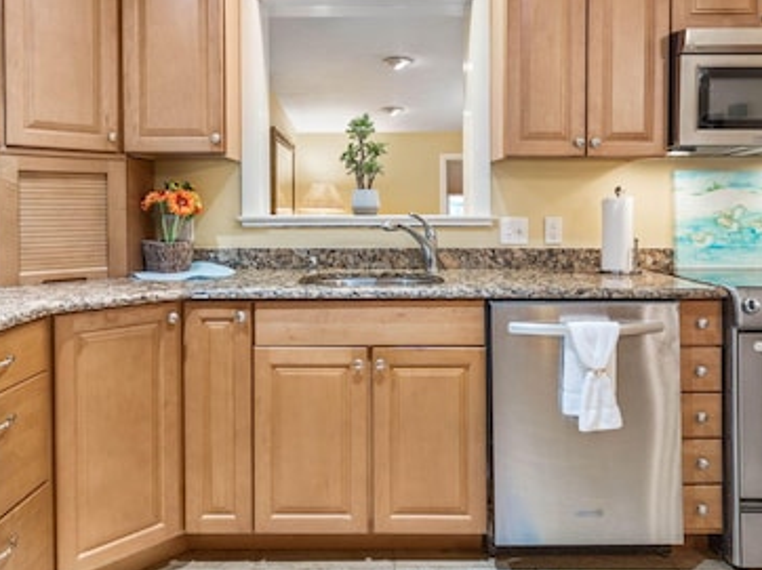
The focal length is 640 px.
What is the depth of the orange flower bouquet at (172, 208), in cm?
243.2
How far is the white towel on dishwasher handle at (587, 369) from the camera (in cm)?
194.9
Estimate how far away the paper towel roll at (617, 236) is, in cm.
244.5
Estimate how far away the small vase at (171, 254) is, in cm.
239.8
